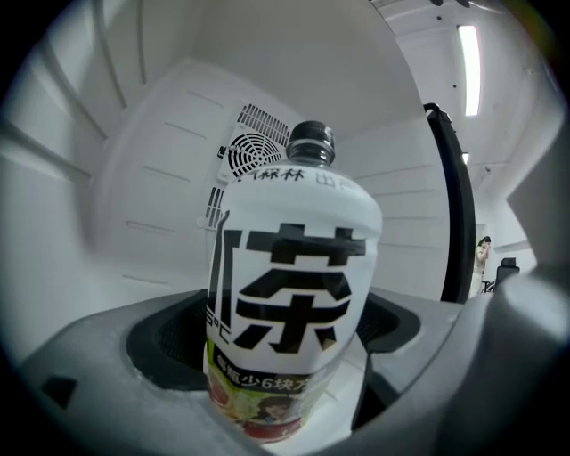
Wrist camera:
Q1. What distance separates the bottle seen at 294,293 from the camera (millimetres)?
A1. about 68 millimetres

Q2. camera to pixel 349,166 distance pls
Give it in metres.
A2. about 0.244 metres

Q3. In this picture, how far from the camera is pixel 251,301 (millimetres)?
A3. about 70 millimetres

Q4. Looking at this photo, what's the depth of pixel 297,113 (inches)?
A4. about 8.3 inches

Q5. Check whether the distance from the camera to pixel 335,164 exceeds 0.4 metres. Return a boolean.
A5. false

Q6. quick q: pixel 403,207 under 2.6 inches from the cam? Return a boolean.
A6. false

